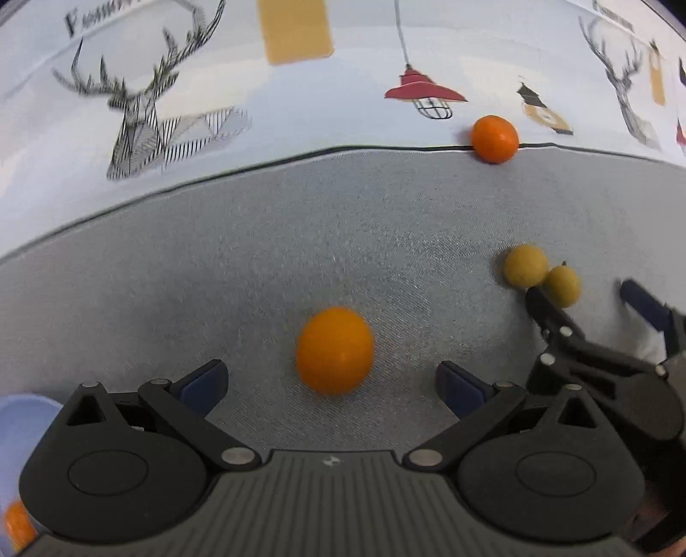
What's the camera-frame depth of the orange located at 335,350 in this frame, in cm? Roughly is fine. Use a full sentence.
The distance between the lens and the orange located at 335,350 is 13 centimetres.
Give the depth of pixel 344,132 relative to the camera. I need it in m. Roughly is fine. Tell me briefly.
The distance between the lens and pixel 344,132 is 0.21 metres.
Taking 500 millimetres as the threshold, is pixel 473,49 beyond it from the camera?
No
